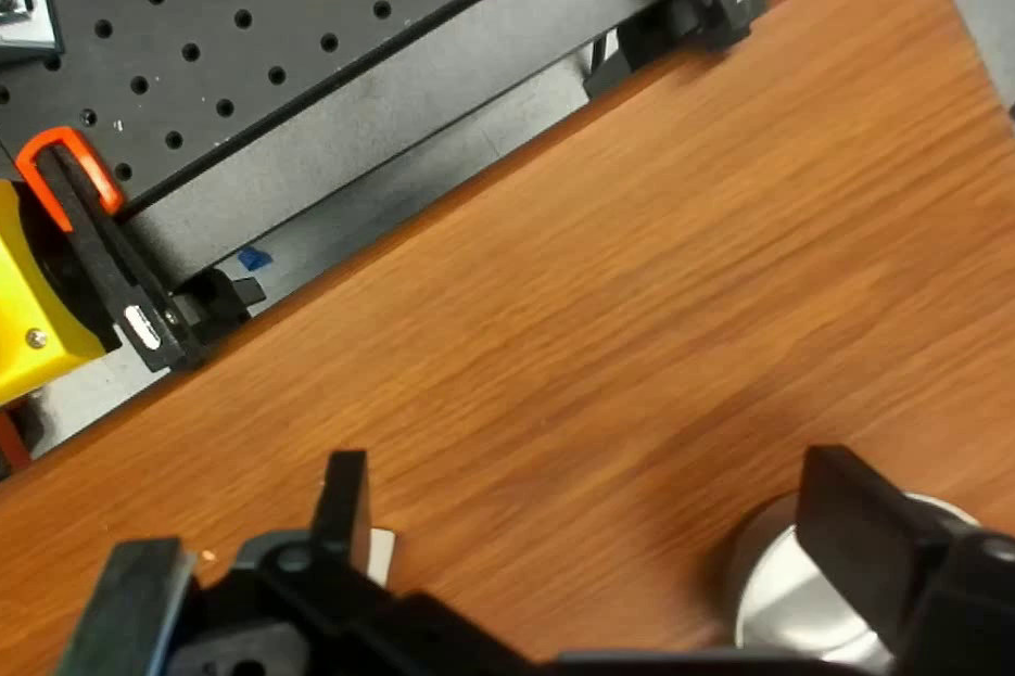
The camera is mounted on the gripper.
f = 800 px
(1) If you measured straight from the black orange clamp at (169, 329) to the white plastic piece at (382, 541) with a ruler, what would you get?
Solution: 13.6 cm
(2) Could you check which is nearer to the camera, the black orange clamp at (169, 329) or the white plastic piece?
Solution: the black orange clamp
